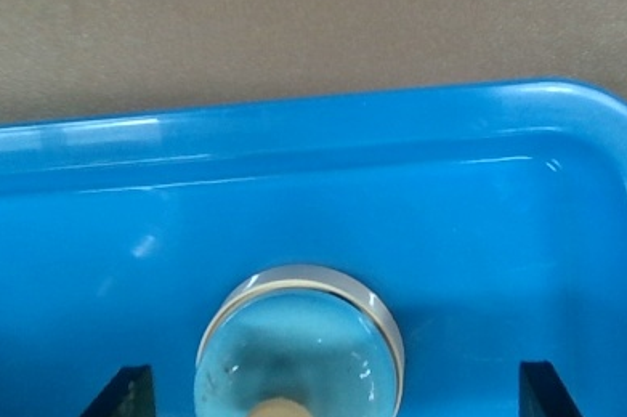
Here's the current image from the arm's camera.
What depth does the camera see the blue bell at, in m? Format: JSON
=> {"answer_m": 0.165}
How far to the left or right of where the gripper is pointing is the blue bell, in m? Format: JSON Positive means right.
=> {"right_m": -0.011}
